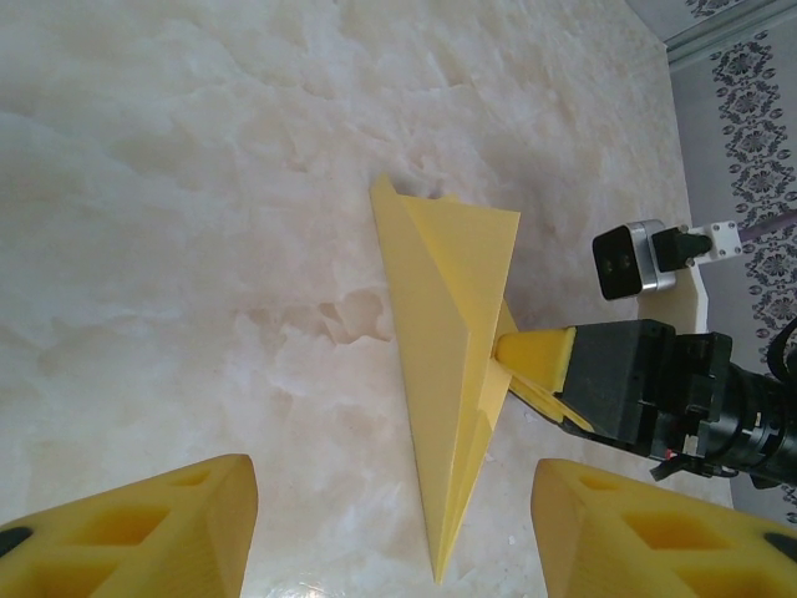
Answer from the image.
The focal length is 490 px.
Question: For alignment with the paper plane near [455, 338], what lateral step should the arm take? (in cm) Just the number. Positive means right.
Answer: 2.9

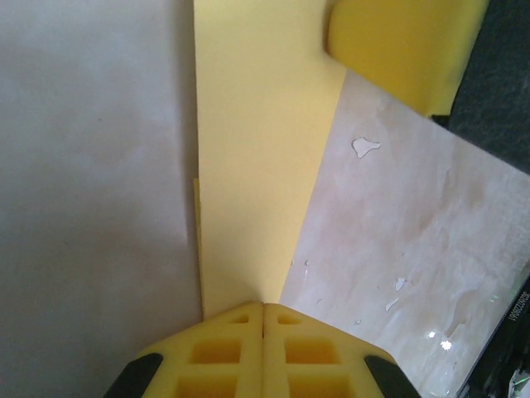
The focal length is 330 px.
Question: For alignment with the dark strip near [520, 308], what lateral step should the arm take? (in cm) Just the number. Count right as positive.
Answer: 24.0

